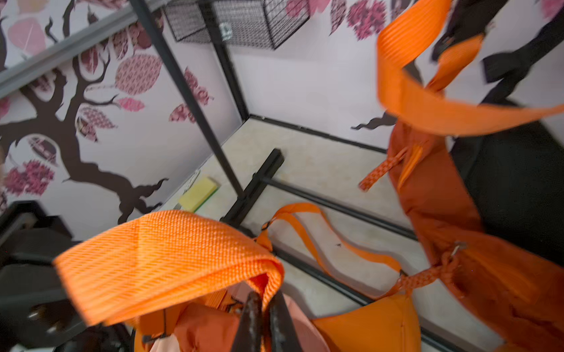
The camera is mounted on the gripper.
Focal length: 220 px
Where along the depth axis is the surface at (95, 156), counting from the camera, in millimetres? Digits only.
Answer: 582
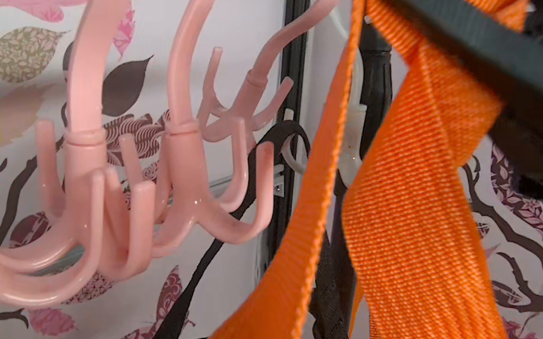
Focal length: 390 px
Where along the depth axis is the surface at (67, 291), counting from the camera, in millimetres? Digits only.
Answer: 102
